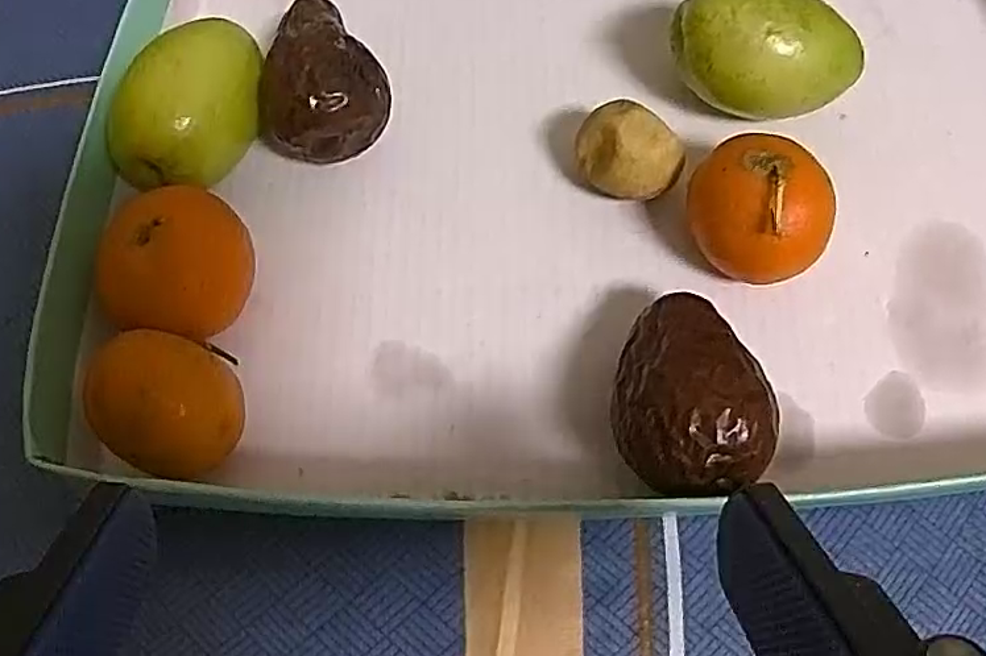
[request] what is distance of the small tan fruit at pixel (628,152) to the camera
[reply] 18.4 cm
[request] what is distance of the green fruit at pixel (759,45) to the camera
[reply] 18.2 cm
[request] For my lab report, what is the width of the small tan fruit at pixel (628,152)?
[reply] 2.6 cm
